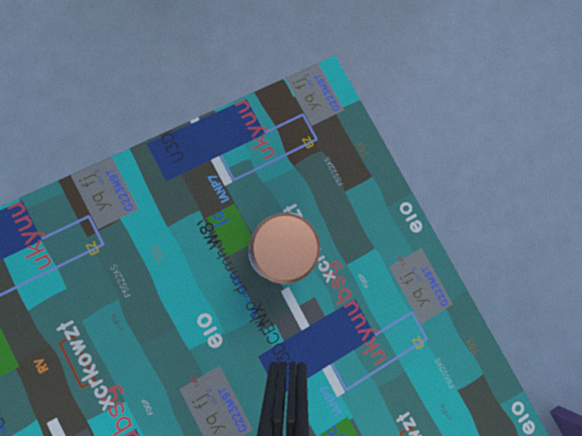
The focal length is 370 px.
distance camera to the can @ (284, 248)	383 millimeters
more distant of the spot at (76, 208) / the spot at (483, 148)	the spot at (483, 148)
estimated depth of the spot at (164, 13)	1475 millimeters
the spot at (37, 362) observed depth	439 millimeters
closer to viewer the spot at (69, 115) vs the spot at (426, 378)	the spot at (426, 378)
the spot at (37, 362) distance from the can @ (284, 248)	328 millimeters
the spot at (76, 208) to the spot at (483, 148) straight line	1580 millimeters
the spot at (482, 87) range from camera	1616 millimeters
